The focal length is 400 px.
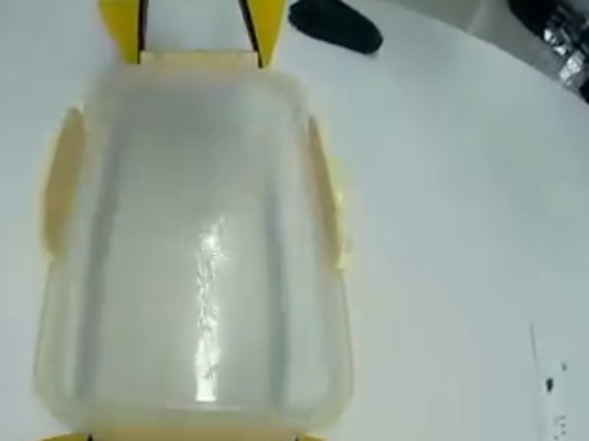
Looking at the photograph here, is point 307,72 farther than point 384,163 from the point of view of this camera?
Yes

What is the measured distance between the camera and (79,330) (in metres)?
0.158

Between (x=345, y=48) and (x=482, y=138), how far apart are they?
0.174 metres

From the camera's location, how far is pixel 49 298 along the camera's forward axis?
0.572 feet

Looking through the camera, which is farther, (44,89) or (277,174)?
(44,89)

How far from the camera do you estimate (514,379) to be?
10.30 inches

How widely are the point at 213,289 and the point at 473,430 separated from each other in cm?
20.8

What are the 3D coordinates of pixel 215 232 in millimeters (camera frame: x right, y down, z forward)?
(-40, 6, 199)

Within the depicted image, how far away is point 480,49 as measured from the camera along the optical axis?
0.535m

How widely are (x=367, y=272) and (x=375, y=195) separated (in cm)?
6.5

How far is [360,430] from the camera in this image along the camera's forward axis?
207 millimetres

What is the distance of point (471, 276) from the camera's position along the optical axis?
29.2cm

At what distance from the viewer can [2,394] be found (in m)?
0.149

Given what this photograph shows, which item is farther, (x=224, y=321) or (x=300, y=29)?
(x=300, y=29)

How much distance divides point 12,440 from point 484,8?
4.259m

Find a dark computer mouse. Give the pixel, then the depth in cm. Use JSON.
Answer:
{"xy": [335, 25], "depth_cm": 38.1}

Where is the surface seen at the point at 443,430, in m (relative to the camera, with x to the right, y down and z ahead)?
(0.107, 0.131, 0.223)

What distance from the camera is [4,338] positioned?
0.164 metres
